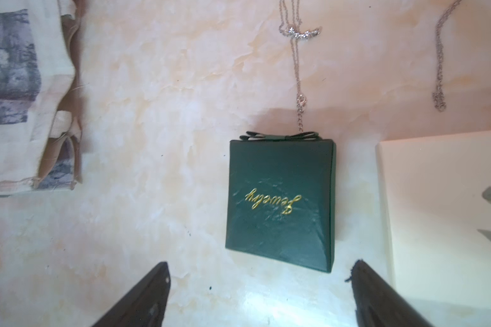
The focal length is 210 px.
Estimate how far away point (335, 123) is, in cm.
18.1
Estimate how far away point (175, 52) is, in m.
0.26
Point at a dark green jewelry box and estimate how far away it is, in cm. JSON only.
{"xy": [281, 168], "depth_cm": 16.1}
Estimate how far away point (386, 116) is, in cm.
16.6
